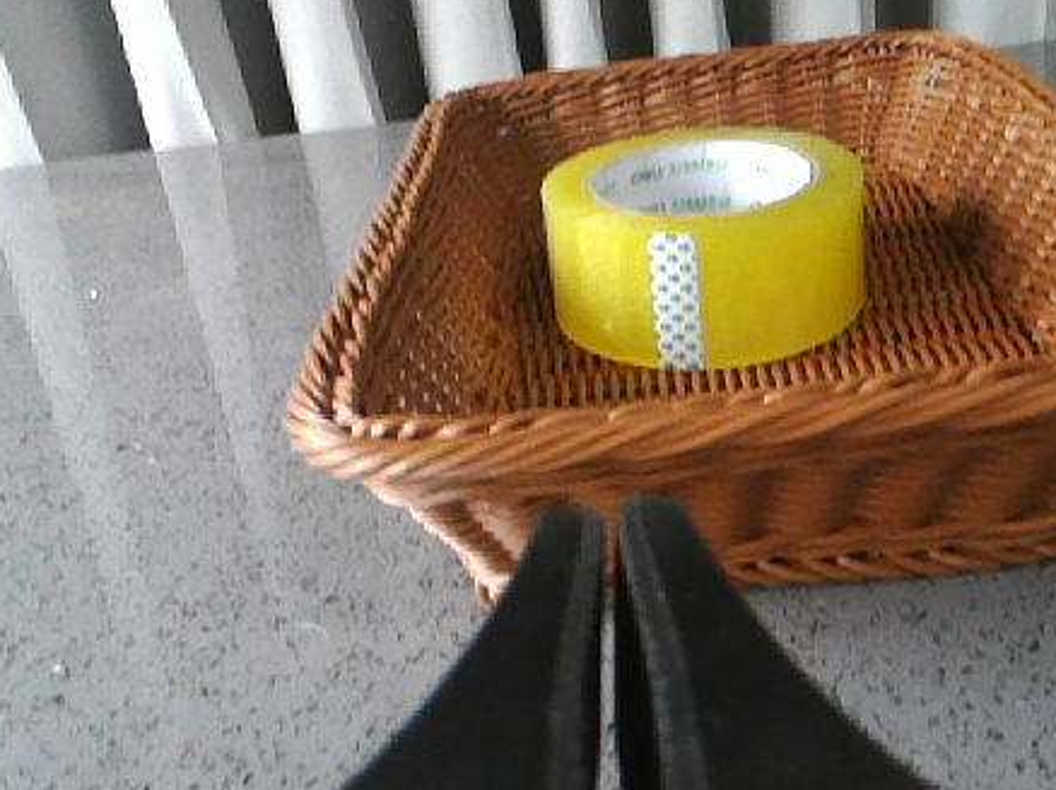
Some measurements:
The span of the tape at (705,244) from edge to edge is 0.108 meters.
